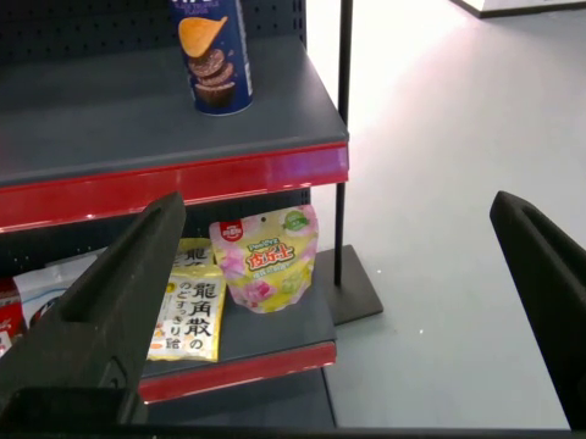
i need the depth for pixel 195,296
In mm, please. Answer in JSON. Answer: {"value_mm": 770}
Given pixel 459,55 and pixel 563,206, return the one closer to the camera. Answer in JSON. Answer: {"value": "pixel 563,206"}
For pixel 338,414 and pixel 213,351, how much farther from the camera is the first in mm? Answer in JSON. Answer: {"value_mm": 470}
